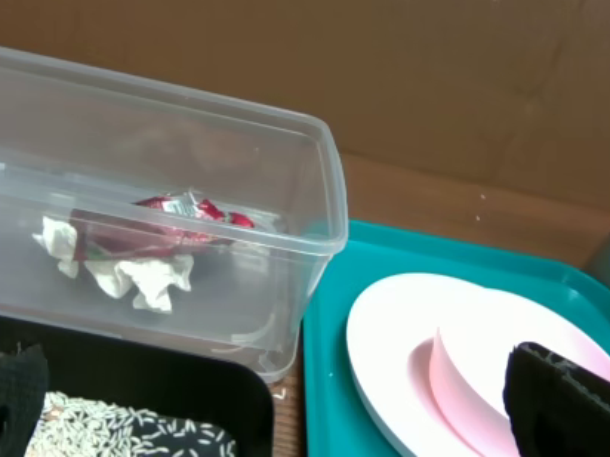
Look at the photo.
Need depth of the tissue located at (123, 268) from the camera. -> 0.300 m.
Is the tissue located at (123, 268) rightward of where the gripper currently is? -> No.
